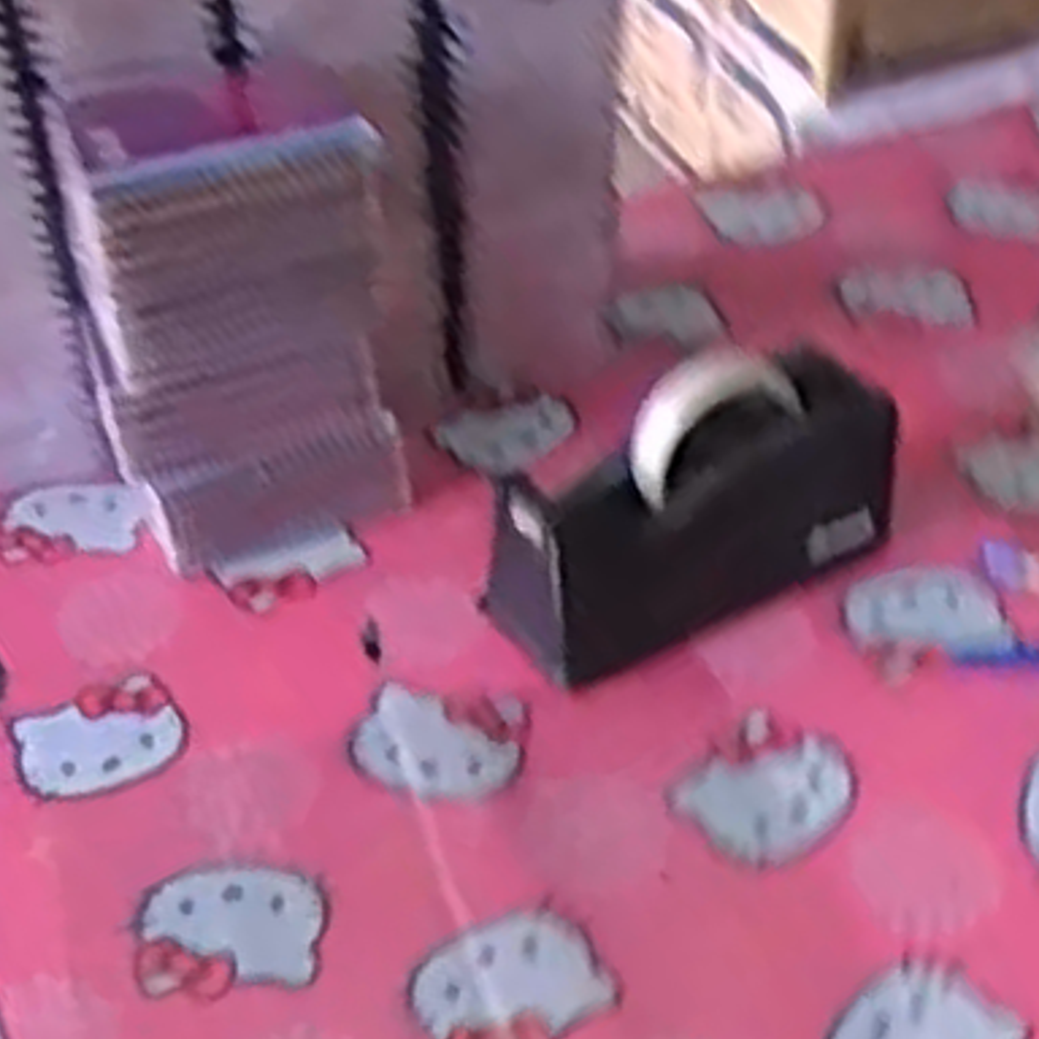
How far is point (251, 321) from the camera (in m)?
0.881
